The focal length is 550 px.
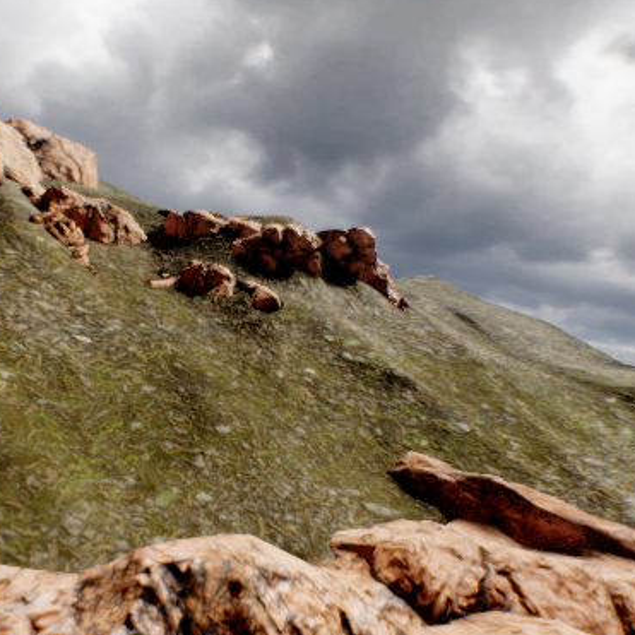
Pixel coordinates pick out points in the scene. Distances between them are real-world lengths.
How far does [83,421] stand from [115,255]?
3103 centimetres

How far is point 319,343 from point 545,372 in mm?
35889

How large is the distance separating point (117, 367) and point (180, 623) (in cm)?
2648

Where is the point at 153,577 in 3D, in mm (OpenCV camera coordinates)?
(-6278, 9914, 19671)

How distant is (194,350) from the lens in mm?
48495

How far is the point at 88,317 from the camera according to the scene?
47.1 metres

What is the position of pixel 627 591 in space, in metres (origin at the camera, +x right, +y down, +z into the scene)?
(18.36, 16.62, 34.83)

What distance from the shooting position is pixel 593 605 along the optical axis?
32.6 metres

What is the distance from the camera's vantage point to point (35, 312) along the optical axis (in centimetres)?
4334

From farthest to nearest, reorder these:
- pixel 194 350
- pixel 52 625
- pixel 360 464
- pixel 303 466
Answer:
pixel 194 350
pixel 360 464
pixel 303 466
pixel 52 625

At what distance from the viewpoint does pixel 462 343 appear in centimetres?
7187

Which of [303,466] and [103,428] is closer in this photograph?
[103,428]

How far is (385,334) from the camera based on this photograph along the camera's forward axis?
65214 mm

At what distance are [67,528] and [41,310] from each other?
23569 mm

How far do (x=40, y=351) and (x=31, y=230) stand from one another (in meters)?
20.8

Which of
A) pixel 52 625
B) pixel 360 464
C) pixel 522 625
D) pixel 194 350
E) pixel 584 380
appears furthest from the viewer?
pixel 584 380

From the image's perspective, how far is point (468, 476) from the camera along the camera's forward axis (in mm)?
41250

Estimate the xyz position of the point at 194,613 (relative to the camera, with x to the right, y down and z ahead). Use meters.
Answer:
(-4.64, 11.09, 19.46)

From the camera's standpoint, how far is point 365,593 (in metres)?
28.3

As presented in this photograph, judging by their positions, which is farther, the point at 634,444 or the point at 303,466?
the point at 634,444

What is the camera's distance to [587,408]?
211 ft

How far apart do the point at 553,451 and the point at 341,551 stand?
28426mm

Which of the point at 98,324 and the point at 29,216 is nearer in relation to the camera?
the point at 98,324
